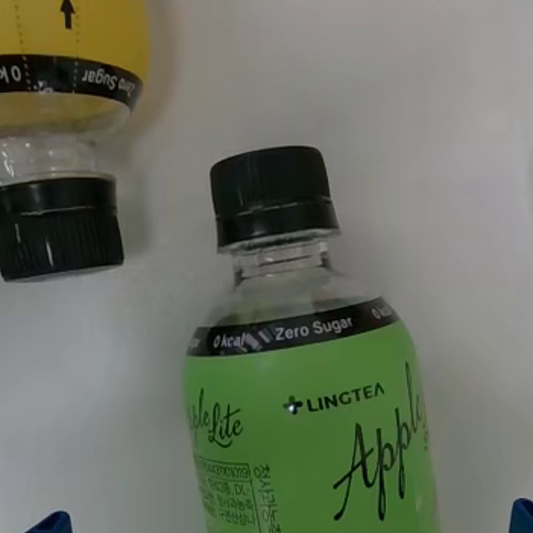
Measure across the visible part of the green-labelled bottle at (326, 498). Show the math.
True size ≈ 5.8 cm
Edges: (205, 515), (434, 483)
Size in pixels = √((434 - 205)² + (515 - 483)²) = 231 px
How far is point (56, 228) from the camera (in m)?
0.14
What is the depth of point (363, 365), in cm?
13.4
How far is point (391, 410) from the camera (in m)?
0.14
